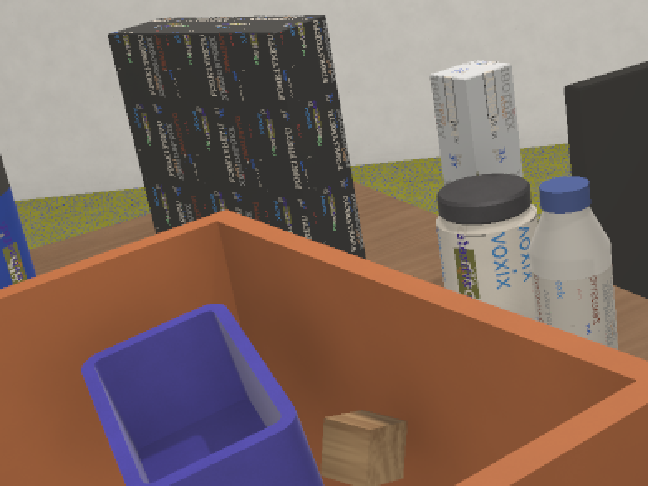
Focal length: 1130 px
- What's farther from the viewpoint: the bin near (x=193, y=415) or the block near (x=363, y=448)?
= bin
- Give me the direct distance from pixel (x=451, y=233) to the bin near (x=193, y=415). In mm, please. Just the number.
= 256
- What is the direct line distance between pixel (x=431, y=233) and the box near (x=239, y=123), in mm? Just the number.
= 276
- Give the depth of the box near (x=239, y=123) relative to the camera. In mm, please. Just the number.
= 778
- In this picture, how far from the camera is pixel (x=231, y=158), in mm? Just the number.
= 796
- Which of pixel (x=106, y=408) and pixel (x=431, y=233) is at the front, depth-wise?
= pixel (x=106, y=408)
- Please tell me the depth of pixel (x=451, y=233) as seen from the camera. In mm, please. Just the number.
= 742
